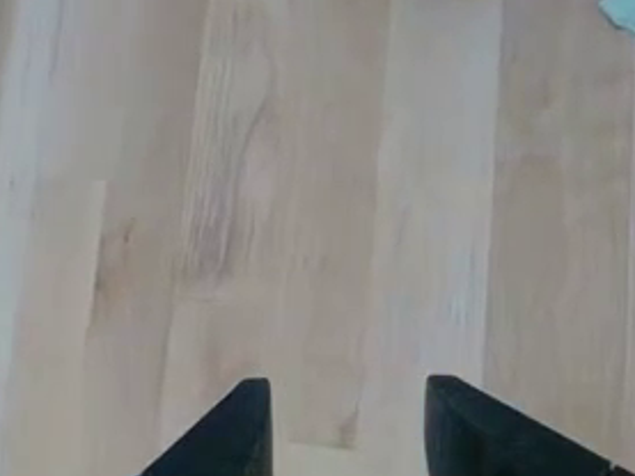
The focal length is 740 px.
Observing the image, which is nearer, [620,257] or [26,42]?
[620,257]

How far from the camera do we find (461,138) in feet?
0.983

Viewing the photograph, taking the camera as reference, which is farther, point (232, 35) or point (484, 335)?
point (232, 35)

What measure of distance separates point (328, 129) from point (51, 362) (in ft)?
0.588

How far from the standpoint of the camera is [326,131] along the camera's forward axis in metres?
0.326

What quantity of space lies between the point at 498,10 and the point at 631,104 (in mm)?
66

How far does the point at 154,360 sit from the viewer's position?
336 mm

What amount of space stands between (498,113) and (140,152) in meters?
0.173

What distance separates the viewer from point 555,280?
0.896 feet

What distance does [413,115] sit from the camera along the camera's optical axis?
1.018 ft

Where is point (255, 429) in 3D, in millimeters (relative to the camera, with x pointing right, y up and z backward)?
(-7, -22, -86)

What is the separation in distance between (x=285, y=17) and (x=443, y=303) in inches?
6.07

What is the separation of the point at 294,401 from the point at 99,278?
12.3cm

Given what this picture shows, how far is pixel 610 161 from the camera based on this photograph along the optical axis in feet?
0.901

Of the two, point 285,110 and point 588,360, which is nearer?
point 588,360

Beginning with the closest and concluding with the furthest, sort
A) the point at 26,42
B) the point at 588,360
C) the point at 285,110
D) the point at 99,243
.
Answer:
the point at 588,360 → the point at 285,110 → the point at 99,243 → the point at 26,42

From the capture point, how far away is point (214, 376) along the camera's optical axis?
32.2 cm

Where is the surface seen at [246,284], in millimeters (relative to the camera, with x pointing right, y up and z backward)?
(-32, -21, -326)

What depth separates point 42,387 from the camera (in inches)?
14.19

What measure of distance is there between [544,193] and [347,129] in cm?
8.7

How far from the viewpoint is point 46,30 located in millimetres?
413

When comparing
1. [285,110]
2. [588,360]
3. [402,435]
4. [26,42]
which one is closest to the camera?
[588,360]

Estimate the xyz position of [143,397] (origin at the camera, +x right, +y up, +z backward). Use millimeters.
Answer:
(-80, -73, -335)
